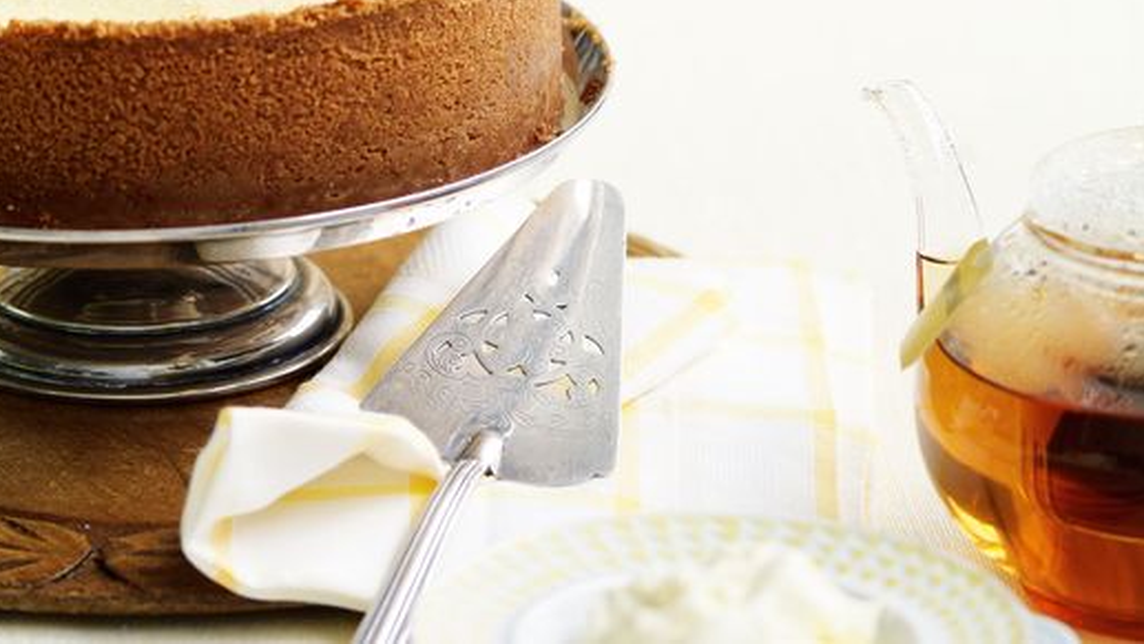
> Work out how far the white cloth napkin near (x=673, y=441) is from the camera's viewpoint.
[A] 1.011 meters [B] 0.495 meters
[A]
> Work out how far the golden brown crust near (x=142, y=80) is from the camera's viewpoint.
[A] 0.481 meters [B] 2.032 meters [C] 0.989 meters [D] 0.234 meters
[C]
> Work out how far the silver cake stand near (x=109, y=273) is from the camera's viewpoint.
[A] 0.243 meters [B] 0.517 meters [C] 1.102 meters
[C]
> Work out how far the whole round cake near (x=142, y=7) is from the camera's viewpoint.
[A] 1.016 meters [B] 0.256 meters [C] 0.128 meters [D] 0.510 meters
[A]
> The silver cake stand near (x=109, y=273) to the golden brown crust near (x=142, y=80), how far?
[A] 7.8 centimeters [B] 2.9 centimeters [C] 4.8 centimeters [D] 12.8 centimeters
[D]
